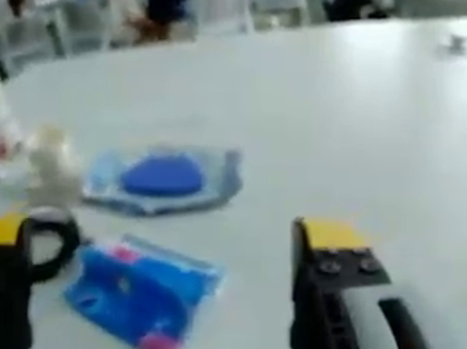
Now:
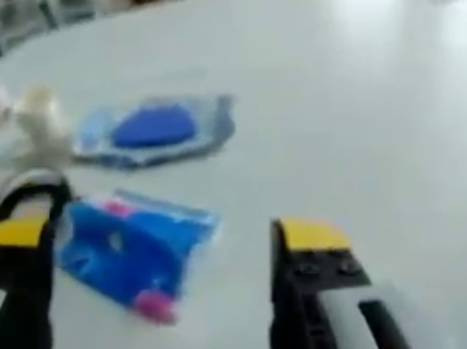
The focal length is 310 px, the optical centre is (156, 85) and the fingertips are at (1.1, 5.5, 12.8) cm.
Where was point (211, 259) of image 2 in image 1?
[216, 309]
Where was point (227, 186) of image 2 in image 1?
[233, 240]
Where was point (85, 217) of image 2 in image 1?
[94, 261]
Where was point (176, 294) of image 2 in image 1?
[181, 339]
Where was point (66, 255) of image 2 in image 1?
[73, 293]
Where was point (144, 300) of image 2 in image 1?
[150, 341]
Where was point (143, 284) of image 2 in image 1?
[149, 327]
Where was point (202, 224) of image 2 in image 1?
[208, 275]
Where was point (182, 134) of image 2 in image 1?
[190, 186]
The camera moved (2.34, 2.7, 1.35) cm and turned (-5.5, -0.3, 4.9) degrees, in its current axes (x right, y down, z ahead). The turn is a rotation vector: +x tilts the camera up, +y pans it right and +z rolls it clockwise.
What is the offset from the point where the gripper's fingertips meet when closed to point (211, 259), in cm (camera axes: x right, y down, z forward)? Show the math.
Same point in image 1: (216, 309)
Lens distortion: too large to triangulate
Depth ≈ 22.7 cm
Right of the camera ≈ 4.6 cm
Down from the camera ≈ 14.6 cm
Offset = (right, down, depth) − fingertips = (4.6, 14.6, 22.7) − (1.1, 5.5, 12.8) = (3.5, 9.1, 9.9) cm
Between the fingers? no
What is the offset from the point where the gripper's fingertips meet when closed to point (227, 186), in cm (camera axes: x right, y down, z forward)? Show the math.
Same point in image 1: (233, 240)
Lens distortion: too large to triangulate
Depth ≈ 29.6 cm
Right of the camera ≈ 7.2 cm
Down from the camera ≈ 10.2 cm
Offset = (right, down, depth) − fingertips = (7.2, 10.2, 29.6) − (1.1, 5.5, 12.8) = (6.1, 4.7, 16.8) cm
Between the fingers? no
